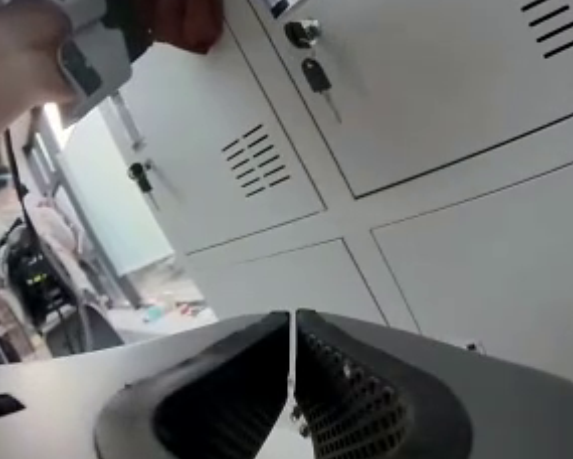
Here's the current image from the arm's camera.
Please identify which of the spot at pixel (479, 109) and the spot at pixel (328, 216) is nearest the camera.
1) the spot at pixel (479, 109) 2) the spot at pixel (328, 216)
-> 1
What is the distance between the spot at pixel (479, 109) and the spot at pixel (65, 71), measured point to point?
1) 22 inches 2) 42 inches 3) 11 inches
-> 3
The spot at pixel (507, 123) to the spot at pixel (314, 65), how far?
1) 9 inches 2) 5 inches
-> 2
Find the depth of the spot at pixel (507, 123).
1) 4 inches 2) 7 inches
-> 2
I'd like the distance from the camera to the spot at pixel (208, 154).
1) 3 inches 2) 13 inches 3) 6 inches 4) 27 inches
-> 2
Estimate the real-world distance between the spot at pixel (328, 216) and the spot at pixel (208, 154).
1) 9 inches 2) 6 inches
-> 2
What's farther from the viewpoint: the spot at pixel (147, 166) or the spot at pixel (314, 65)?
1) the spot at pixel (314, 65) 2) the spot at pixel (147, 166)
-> 2
